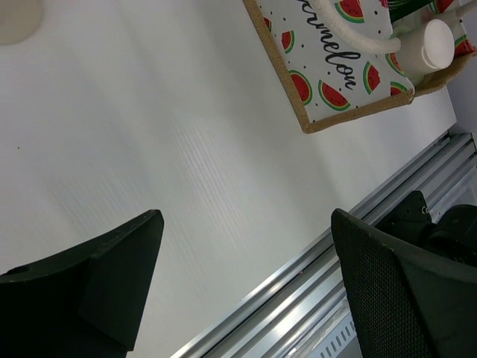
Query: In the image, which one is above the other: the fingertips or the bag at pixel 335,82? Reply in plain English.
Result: In the image, the bag at pixel 335,82 is above the fingertips.
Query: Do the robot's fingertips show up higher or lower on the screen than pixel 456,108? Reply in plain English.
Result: In the shot, the robot's fingertips appear lower than pixel 456,108.
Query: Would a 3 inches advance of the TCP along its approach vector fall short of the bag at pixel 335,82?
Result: Yes
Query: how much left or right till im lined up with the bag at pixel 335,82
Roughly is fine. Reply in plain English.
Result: 4 inches to the right, roughly.
